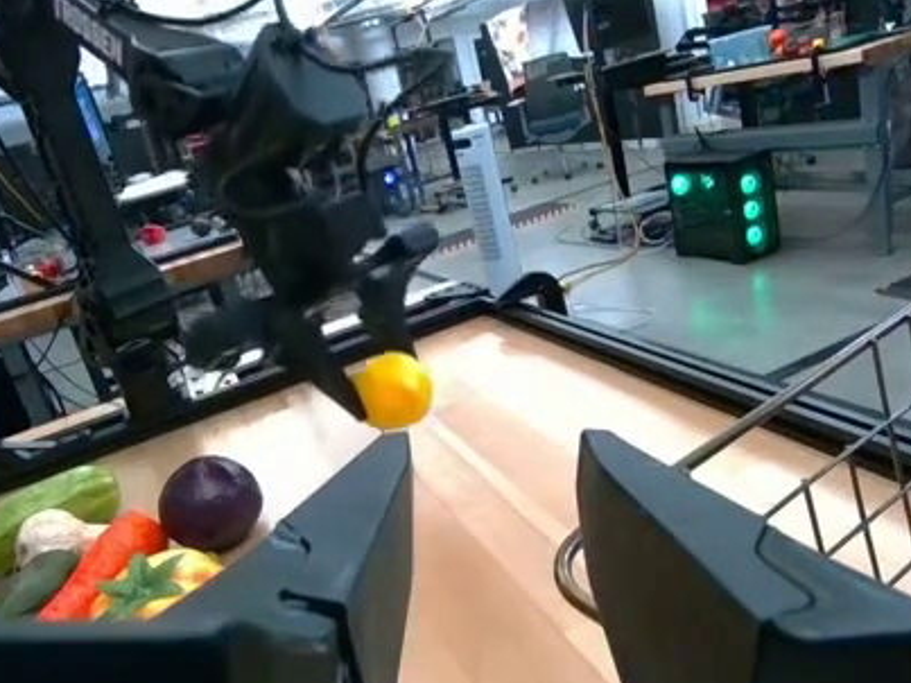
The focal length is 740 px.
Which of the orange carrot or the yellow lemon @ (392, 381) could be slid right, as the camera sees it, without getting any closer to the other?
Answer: the yellow lemon
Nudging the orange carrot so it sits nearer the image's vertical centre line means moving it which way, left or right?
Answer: right
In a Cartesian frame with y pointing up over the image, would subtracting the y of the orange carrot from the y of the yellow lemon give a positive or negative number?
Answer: positive
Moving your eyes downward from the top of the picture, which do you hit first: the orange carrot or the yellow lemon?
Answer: the yellow lemon
